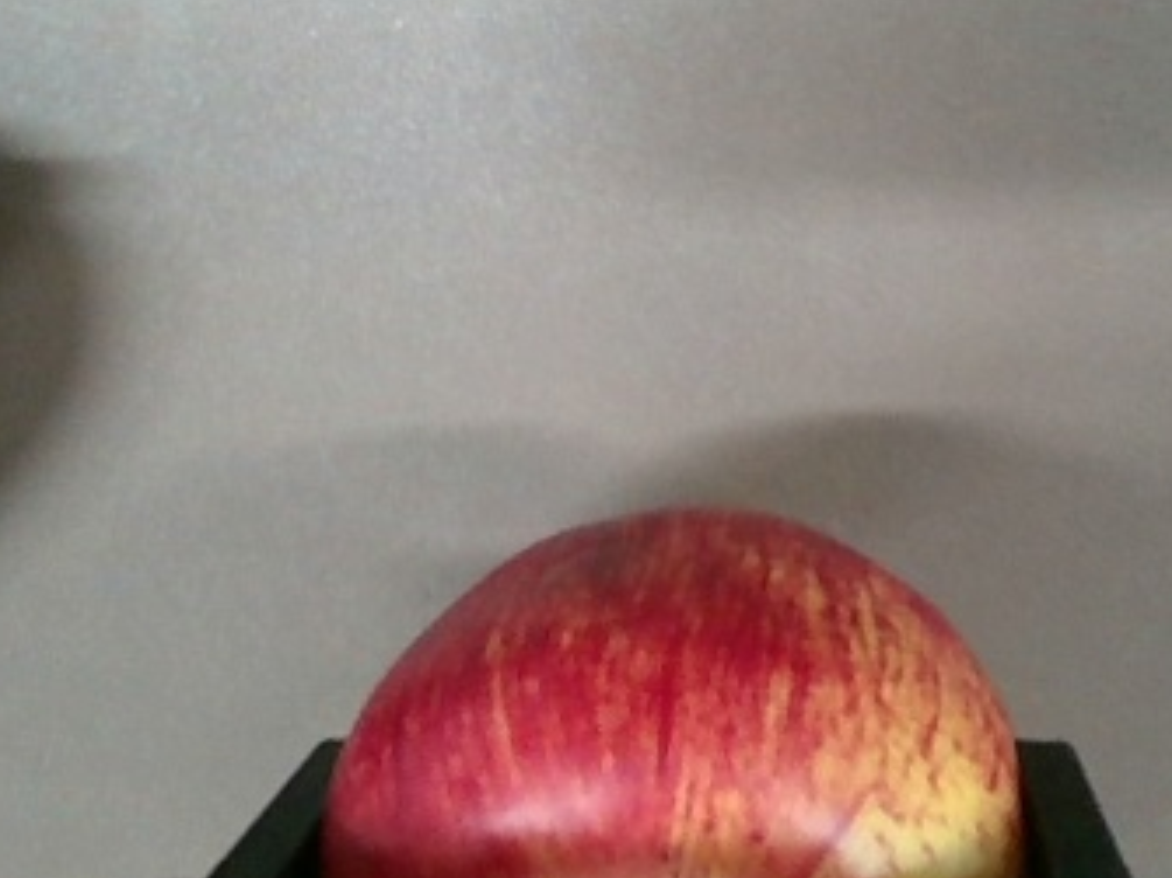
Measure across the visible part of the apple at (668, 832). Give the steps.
Real size ≈ 6.6 cm
Edges: (323, 832), (1019, 832)
Size in pixels = 1019 - 323 = 696 px
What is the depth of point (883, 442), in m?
0.20
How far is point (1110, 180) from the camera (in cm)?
18.9
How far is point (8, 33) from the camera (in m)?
0.19
